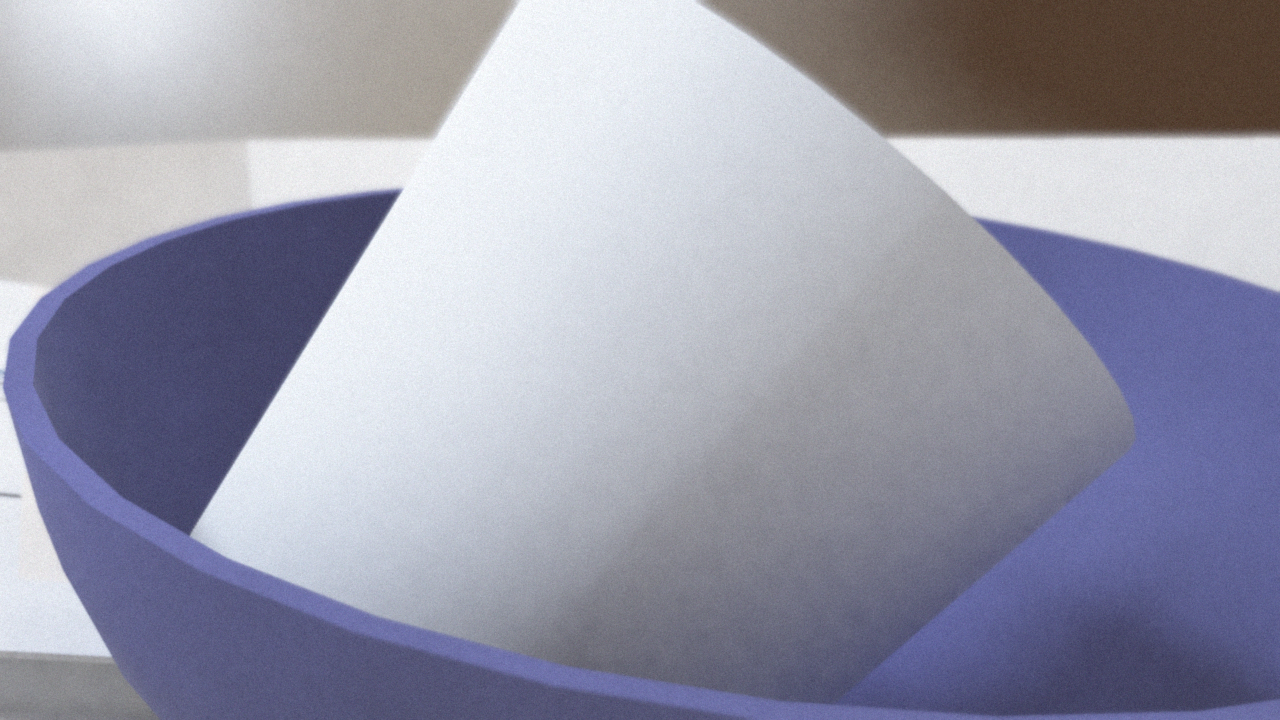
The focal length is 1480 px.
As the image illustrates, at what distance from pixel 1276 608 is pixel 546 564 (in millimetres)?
128

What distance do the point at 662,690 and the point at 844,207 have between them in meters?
0.049

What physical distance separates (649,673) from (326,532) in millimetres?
35

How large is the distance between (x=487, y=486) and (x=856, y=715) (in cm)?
4.7

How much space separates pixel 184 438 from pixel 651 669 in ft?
0.327

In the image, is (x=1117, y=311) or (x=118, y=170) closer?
(x=1117, y=311)

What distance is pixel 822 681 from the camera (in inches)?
6.06

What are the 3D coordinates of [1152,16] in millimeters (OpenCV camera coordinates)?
(1404, -941, 4046)

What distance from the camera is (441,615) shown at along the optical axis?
140 mm

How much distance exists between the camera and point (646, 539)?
13.8 cm

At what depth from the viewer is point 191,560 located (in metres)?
0.122

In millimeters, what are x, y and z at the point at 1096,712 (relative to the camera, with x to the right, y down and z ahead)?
(69, 53, 224)

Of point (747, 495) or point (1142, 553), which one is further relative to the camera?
point (1142, 553)

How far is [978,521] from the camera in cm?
14.9

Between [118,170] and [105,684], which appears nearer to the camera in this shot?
[105,684]

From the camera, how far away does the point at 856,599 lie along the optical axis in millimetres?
147

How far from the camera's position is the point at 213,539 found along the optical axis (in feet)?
0.514

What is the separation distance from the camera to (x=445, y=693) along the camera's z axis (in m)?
0.112

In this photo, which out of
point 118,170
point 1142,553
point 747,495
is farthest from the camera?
point 118,170

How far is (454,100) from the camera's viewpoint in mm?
3611

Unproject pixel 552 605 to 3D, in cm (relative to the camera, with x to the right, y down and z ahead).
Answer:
(-0.8, 2.3, 13.9)

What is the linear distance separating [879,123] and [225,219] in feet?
12.402

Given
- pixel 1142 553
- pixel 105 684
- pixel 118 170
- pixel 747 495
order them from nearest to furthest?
pixel 747 495 → pixel 105 684 → pixel 1142 553 → pixel 118 170
